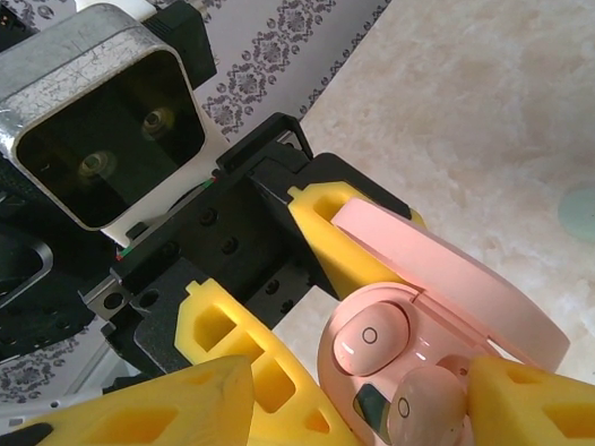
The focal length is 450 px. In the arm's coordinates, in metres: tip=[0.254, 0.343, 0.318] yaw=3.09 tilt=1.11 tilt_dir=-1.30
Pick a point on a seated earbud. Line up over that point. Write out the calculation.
Seated earbud: pixel (428, 412)
Going straight down, the gripper lands at: (385, 384)
Error right in the picture ≈ 0.010 m
Error up in the picture ≈ -0.007 m
Picture right, in the arm's axes = (cos(yaw), sin(yaw)) = (cos(3.09), sin(3.09)) = (-0.999, 0.052)
Picture up, in the arm's axes = (-sin(yaw), cos(yaw)) = (-0.052, -0.999)
Move = error right × picture right + error up × picture up = 0.010 × (-0.999, 0.052) + (-0.007) × (-0.052, -0.999) = (-0.010, 0.008) m
Goal = tip + move = (0.254, 0.343) + (-0.010, 0.008) = (0.244, 0.351) m
Distance to move = √((-0.010)² + 0.008²) = 0.013 m
Already lined up (within 0.02 m)? 0.013 < 0.02, so yes
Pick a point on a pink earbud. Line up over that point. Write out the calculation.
Pink earbud: pixel (374, 336)
Going straight down, the gripper lands at: (385, 384)
Error right in the picture ≈ -0.006 m
Error up in the picture ≈ 0.013 m
Picture right, in the arm's axes = (cos(yaw), sin(yaw)) = (cos(3.09), sin(3.09)) = (-0.999, 0.052)
Picture up, in the arm's axes = (-sin(yaw), cos(yaw)) = (-0.052, -0.999)
Move = error right × picture right + error up × picture up = -0.006 × (-0.999, 0.052) + 0.013 × (-0.052, -0.999) = (0.005, -0.013) m
Goal = tip + move = (0.254, 0.343) + (0.005, -0.013) = (0.259, 0.330) m
Distance to move = √(0.005² + (-0.013)²) = 0.014 m
Already lined up (within 0.02 m)? 0.014 < 0.02, so yes
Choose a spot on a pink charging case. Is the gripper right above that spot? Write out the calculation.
Pink charging case: pixel (397, 348)
Going straight down, the gripper lands at: (385, 384)
Error right in the picture ≈ -0.001 m
Error up in the picture ≈ 0.010 m
Picture right, in the arm's axes = (cos(yaw), sin(yaw)) = (cos(3.09), sin(3.09)) = (-0.999, 0.052)
Picture up, in the arm's axes = (-sin(yaw), cos(yaw)) = (-0.052, -0.999)
Move = error right × picture right + error up × picture up = -0.001 × (-0.999, 0.052) + 0.010 × (-0.052, -0.999) = (0.000, -0.010) m
Goal = tip + move = (0.254, 0.343) + (0.000, -0.010) = (0.254, 0.333) m
Distance to move = √(0.000² + (-0.010)²) = 0.010 m
Lined up (within 0.02 m)? 0.010 < 0.02, so yes
